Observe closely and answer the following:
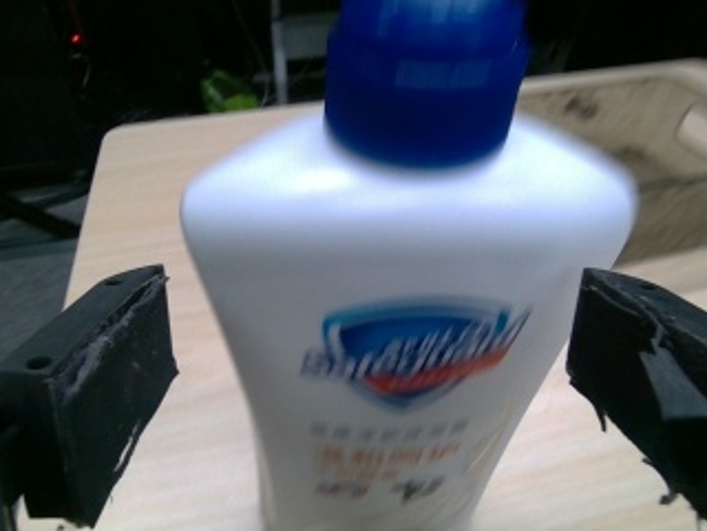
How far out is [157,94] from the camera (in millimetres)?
1743

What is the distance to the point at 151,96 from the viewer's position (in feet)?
5.811

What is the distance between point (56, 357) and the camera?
0.062 m

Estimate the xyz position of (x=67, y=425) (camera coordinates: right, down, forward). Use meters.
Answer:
(-0.038, 0.021, 0.061)

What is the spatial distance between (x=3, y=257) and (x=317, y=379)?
58.68 inches

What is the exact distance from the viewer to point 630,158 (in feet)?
1.629

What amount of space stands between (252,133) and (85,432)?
0.495 metres

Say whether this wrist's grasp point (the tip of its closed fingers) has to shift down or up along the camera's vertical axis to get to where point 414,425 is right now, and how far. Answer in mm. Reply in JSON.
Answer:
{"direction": "down", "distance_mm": 36}

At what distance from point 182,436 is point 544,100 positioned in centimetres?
41.4

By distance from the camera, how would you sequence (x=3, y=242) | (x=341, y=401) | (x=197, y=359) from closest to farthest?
(x=341, y=401)
(x=197, y=359)
(x=3, y=242)

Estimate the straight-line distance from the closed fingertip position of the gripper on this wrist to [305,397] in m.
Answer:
0.032

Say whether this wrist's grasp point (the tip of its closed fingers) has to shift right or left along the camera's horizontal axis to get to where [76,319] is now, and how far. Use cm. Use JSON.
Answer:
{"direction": "left", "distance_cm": 4.6}

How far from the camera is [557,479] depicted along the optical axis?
255 mm

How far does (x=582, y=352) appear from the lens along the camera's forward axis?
0.096 m

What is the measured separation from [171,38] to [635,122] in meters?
1.470

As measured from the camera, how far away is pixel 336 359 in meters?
0.112

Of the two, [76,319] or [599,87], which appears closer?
[76,319]

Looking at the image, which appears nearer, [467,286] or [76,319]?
[76,319]

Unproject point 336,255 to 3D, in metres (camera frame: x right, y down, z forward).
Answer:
(-0.004, -0.002, 0.101)

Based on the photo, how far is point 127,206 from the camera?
41.8 cm

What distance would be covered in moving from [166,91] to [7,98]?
532 mm

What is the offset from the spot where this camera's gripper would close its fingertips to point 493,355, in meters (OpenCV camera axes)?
(0.030, 0.014, 0.003)

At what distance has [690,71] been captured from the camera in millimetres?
677

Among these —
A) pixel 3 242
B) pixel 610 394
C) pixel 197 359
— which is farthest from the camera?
pixel 3 242

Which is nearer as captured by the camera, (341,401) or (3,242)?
(341,401)

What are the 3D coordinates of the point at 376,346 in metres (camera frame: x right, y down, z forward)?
(0.005, 0.018, 0.110)

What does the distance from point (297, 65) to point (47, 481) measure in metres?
2.177
